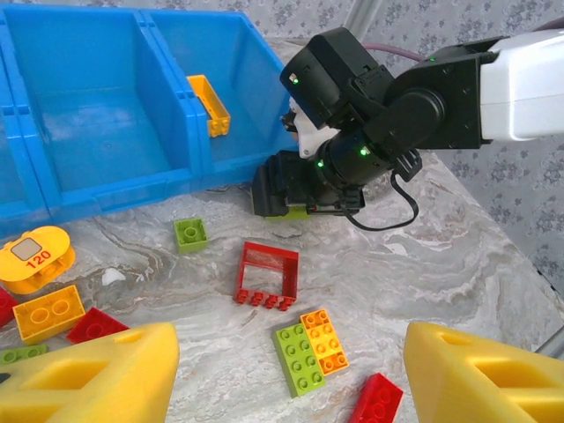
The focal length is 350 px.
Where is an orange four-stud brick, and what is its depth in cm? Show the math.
Pixel: (48, 313)
Opposite edges: (42, 296), (57, 334)
Size in pixels = sqrt((57 - 42)^2 + (334 - 296)^2) = 41 px
Physical size: about 3.6 cm
Depth = focal length * physical size / size in pixels = 350 * 3.6 / 41 = 30.7 cm
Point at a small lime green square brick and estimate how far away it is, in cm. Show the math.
Pixel: (190, 233)
Opposite edges: (187, 219), (193, 251)
Size in pixels = sqrt((193 - 187)^2 + (251 - 219)^2) = 33 px
Physical size: about 3.8 cm
Depth = focal length * physical size / size in pixels = 350 * 3.8 / 33 = 40.3 cm
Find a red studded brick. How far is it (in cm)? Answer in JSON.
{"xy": [377, 401], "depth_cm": 33.9}
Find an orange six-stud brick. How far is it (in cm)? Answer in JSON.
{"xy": [324, 339], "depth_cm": 36.4}
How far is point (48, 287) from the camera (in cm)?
32.7
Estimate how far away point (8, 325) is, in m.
0.30
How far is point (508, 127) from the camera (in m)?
0.21
